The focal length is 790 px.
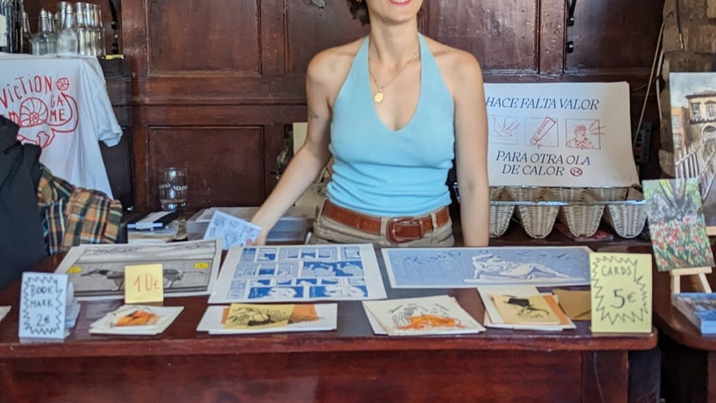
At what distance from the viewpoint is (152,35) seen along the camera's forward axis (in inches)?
116

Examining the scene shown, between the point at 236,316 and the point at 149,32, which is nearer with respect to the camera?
the point at 236,316

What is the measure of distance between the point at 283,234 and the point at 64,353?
3.99 feet

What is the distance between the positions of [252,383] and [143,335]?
0.60 feet

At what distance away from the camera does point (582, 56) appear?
2987 millimetres

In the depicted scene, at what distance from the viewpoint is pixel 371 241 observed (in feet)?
6.57

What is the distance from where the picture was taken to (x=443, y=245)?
6.60 ft

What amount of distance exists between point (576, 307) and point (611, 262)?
149 mm

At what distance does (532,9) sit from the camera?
9.72 feet

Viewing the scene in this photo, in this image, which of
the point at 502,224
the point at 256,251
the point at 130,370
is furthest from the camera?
the point at 502,224

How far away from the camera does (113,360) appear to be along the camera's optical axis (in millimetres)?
1201

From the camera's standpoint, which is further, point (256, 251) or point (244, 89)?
point (244, 89)

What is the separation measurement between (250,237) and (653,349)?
863mm

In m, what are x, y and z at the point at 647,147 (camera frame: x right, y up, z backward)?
(1.09, 0.20, -2.97)

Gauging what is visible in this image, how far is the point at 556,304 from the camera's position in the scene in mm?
1310

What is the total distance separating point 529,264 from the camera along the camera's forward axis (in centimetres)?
154

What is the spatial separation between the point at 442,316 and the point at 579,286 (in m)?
0.32

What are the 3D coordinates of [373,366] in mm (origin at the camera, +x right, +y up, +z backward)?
(23, -251, -1212)

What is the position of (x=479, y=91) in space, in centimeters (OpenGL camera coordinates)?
(31, 28, -200)

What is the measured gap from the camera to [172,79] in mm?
2967

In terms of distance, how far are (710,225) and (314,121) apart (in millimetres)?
1064

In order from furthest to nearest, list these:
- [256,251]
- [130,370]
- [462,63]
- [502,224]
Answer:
[502,224] > [462,63] > [256,251] > [130,370]
